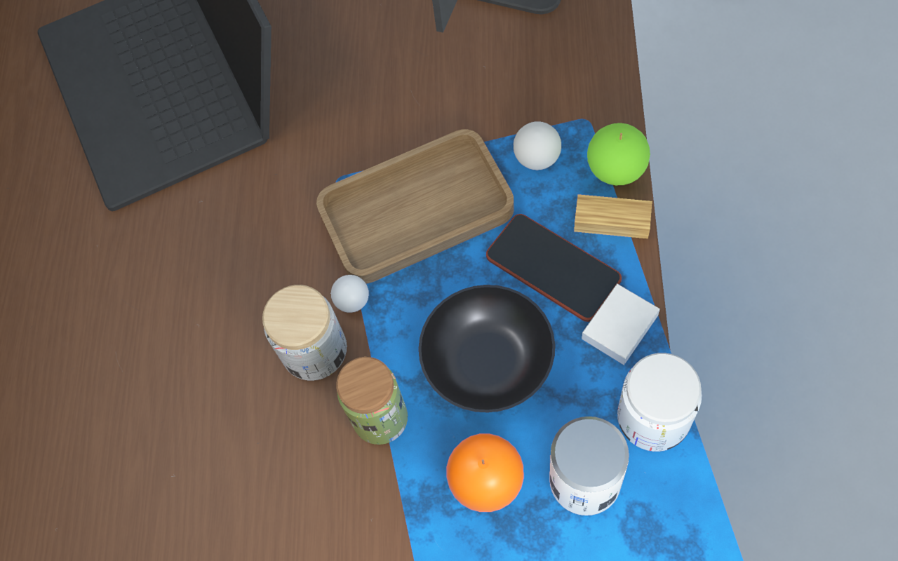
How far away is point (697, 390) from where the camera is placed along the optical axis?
1.008 m

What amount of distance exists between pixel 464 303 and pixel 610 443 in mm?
250

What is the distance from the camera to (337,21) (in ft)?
4.473

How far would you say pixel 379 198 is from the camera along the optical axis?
1.240m

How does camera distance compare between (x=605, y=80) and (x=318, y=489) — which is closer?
(x=318, y=489)

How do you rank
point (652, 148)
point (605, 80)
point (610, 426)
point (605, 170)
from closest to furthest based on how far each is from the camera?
point (610, 426) → point (605, 170) → point (605, 80) → point (652, 148)

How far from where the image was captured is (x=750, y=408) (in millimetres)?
1855

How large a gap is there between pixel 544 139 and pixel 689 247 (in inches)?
34.66

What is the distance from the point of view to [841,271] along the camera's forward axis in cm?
195.2

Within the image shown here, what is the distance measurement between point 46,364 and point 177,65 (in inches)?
16.47

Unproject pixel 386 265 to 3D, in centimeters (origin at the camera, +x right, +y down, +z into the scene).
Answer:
(-7.2, -1.7, 118.1)

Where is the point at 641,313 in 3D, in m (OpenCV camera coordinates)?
(0.211, 0.036, 1.133)

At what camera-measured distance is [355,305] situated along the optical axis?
1155mm

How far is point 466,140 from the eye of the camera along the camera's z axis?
125.8 cm

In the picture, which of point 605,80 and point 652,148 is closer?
point 605,80

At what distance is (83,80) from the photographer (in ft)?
4.396

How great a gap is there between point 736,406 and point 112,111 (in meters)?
1.177
